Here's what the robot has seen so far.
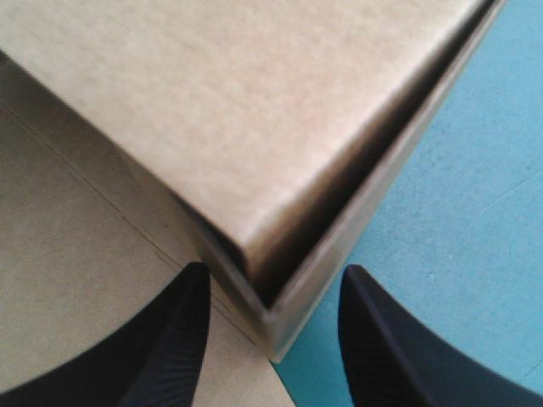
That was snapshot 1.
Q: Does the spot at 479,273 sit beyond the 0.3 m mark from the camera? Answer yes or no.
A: no
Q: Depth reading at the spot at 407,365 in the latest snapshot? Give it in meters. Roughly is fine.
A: I'd say 0.07 m.
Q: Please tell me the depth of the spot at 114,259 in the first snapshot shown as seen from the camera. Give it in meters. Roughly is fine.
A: About 0.25 m from the camera.
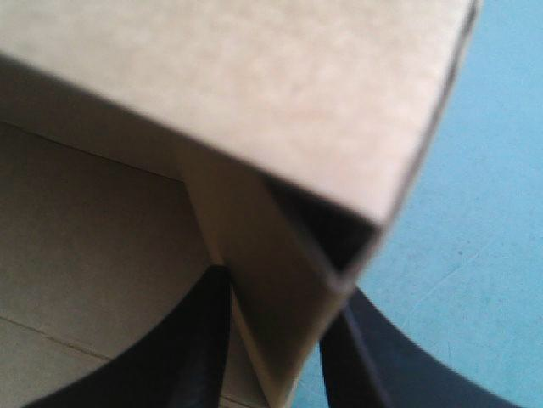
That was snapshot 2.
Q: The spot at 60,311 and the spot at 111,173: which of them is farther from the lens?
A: It's the spot at 111,173.
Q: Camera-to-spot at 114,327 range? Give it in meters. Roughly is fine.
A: Somewhere near 0.21 m.
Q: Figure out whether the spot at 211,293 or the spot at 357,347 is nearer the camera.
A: The spot at 357,347, by the look of it.
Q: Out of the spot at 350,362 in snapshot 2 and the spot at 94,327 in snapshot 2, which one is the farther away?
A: It's the spot at 94,327 in snapshot 2.
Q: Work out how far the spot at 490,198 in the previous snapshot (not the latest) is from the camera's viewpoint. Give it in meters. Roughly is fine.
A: Close to 0.24 m.
